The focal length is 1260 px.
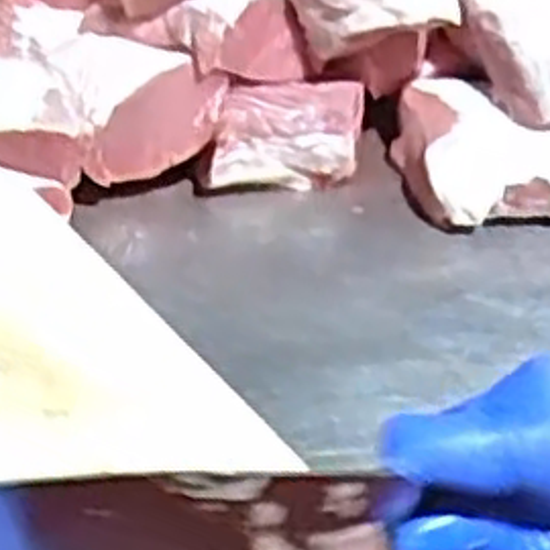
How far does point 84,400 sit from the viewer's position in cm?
52.5

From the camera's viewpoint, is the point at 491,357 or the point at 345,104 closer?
the point at 491,357

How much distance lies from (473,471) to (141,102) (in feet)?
1.849

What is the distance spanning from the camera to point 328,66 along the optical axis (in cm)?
95.5

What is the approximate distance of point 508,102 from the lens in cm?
95.7

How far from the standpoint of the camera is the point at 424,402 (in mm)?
786

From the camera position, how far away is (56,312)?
0.566m

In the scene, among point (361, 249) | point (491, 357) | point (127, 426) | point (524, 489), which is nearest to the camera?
point (524, 489)

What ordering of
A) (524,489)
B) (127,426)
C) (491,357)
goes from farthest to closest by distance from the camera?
(491,357) > (127,426) > (524,489)

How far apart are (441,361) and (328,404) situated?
9.5 centimetres

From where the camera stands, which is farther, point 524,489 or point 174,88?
point 174,88

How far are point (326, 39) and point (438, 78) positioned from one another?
139 mm

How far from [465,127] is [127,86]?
25.8 centimetres

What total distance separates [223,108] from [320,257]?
130 millimetres

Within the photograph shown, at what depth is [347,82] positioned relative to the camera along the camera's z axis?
95.2 cm

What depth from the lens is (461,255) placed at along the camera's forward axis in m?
0.910

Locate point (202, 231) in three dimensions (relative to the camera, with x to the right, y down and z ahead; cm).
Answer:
(-5.3, -3.2, 92.5)

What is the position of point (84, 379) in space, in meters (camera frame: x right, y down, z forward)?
(-0.081, 0.045, 0.535)

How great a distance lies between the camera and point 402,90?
3.272ft

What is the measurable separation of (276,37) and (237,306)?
0.218m

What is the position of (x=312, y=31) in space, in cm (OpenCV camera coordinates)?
(2.8, -18.0, 92.2)

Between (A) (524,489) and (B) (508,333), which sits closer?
(A) (524,489)

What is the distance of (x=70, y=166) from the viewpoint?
864mm
